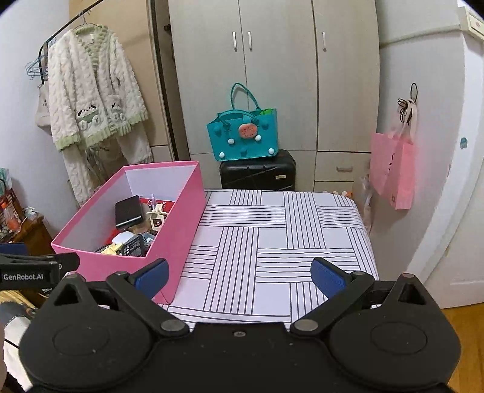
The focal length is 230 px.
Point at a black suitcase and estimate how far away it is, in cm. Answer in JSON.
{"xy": [257, 172], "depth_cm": 101.5}
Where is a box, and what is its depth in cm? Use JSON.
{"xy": [178, 224], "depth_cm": 35.8}
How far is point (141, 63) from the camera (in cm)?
101.2
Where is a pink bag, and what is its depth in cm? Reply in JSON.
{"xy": [393, 169], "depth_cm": 74.1}
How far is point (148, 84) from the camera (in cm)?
109.8
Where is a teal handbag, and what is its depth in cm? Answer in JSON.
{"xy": [242, 138], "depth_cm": 94.8}
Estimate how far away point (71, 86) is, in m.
0.699
